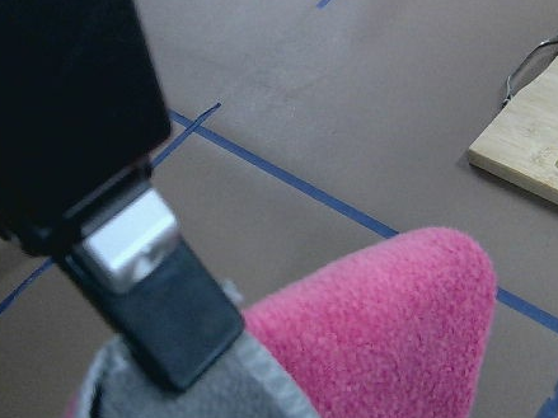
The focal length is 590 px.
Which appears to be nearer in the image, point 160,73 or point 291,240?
point 291,240

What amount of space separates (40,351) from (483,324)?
41.2 centimetres

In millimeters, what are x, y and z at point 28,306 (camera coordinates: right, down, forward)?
(-221, 87, 516)

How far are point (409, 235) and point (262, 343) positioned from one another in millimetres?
68

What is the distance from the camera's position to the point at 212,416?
133 millimetres

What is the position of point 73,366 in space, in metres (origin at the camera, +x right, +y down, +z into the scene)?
(-0.165, 0.127, 0.469)

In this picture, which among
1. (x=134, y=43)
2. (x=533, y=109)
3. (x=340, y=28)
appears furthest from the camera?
(x=340, y=28)

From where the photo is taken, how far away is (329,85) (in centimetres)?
58.9

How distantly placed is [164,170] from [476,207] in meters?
0.291

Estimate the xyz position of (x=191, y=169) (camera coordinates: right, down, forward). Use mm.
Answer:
(-85, -38, 567)

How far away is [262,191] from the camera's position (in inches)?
20.87

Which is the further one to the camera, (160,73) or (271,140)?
(160,73)

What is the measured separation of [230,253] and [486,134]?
234mm

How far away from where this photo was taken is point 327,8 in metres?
0.663

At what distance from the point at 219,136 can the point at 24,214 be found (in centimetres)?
46.0

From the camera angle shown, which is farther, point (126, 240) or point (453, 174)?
point (453, 174)

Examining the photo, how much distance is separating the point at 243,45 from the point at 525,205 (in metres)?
0.357

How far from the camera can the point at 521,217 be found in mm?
453

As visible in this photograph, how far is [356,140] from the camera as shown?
0.539m

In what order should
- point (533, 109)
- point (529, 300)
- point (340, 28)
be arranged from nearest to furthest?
point (529, 300) < point (533, 109) < point (340, 28)

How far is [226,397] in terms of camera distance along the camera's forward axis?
0.130 m

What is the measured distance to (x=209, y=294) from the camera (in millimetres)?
150

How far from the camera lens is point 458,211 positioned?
470 mm
